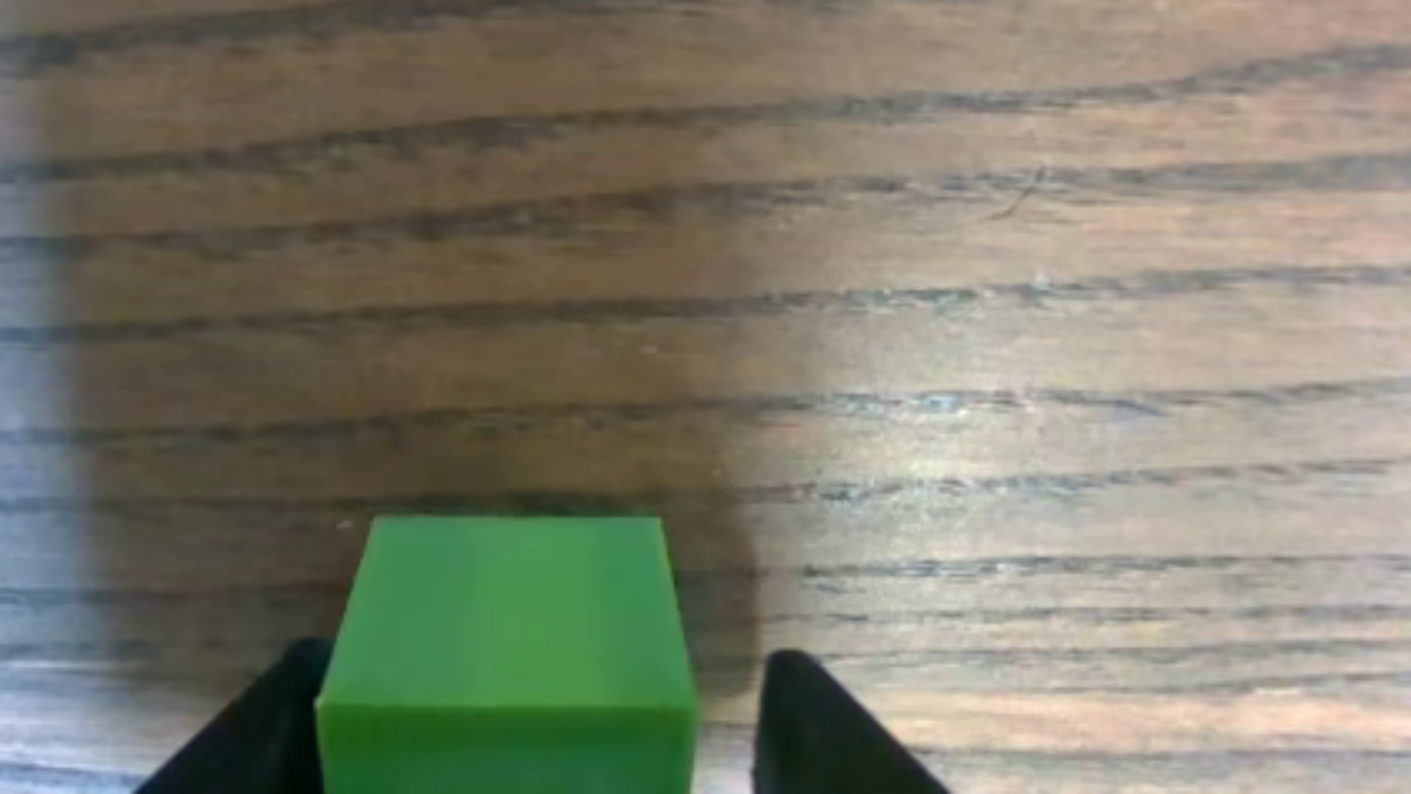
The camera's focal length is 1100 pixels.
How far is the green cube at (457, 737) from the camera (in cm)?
7.7
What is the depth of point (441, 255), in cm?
9.3
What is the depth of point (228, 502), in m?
0.100
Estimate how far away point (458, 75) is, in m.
0.089
